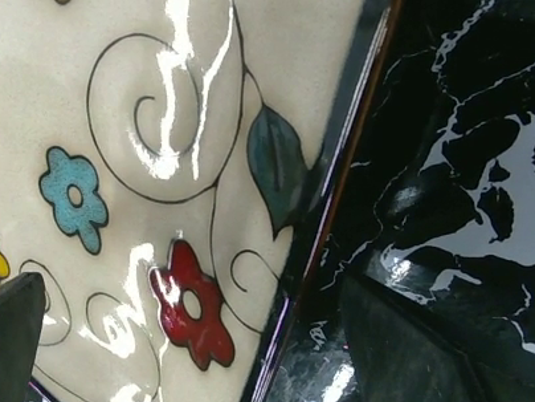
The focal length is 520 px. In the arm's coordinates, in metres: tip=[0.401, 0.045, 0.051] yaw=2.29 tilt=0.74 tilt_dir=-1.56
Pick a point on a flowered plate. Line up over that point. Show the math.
Flowered plate: at (107, 69)
Spot straight below the gripper: (207, 273)
Offset right in the image ≈ -0.037 m
Offset up in the image ≈ 0.055 m
Image right, in the arm's axes = (cos(yaw), sin(yaw)) = (cos(2.29), sin(2.29)) = (-0.659, 0.752)
Image up, in the arm's axes = (-sin(yaw), cos(yaw)) = (-0.752, -0.659)
Move = offset right * image right + offset up * image up = -0.037 * (-0.659, 0.752) + 0.055 * (-0.752, -0.659) = (-0.017, -0.064) m
New position = tip + move = (0.401, 0.045) + (-0.017, -0.064) = (0.384, -0.019) m
Length of the move = sqrt((-0.017)^2 + (-0.064)^2) = 0.066 m
Already lined up (within 0.02 m)? 0.066 >= 0.02, so no
